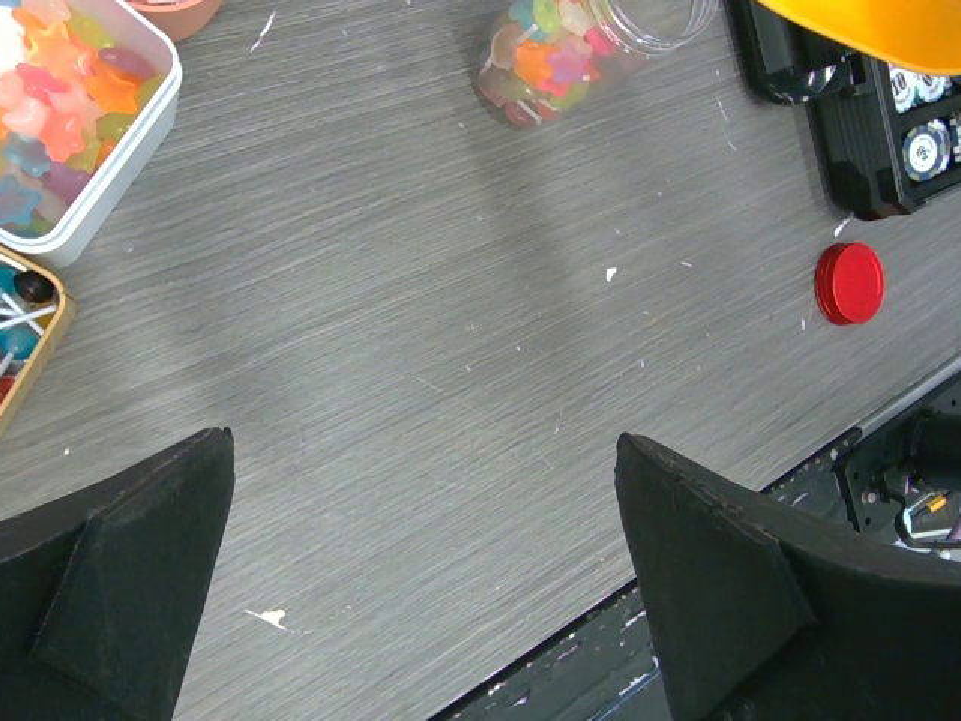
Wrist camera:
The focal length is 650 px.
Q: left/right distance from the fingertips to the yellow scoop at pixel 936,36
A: right by 7.1 inches
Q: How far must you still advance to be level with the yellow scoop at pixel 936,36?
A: 6.0 inches
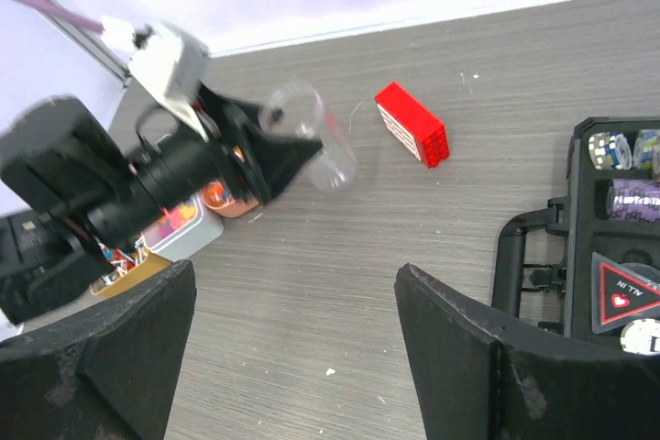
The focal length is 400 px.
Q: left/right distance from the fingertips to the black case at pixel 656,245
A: right by 12.1 inches
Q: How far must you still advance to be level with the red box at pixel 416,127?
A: 11.6 inches
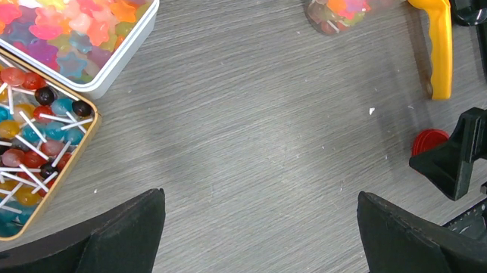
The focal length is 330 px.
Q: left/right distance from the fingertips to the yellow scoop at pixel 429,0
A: right by 7.7 inches
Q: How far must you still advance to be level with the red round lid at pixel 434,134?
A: 8.6 inches
